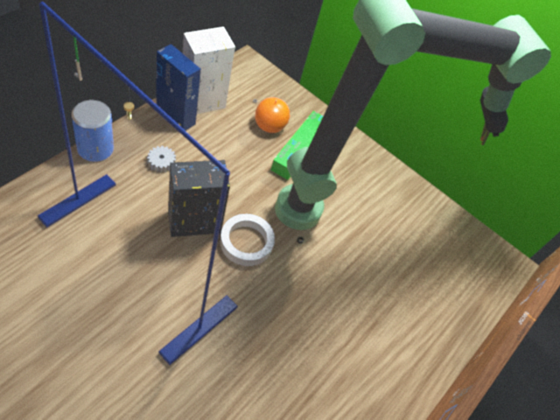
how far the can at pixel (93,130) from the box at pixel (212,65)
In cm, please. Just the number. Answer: 28.3
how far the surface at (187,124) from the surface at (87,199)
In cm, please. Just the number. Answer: 28.1
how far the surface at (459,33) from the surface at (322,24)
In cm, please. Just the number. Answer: 89.5
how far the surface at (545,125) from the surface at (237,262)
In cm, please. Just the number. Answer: 84.4
